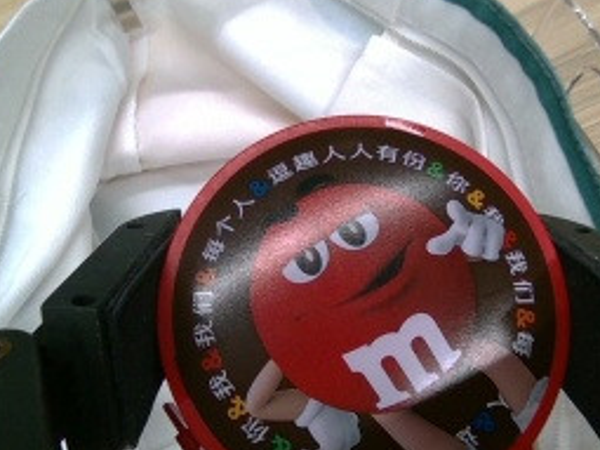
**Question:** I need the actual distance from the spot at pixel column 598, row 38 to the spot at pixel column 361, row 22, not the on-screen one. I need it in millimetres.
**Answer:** 155

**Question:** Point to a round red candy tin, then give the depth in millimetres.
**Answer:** column 363, row 319, 68 mm

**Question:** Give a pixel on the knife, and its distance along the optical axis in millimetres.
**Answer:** Not in the image

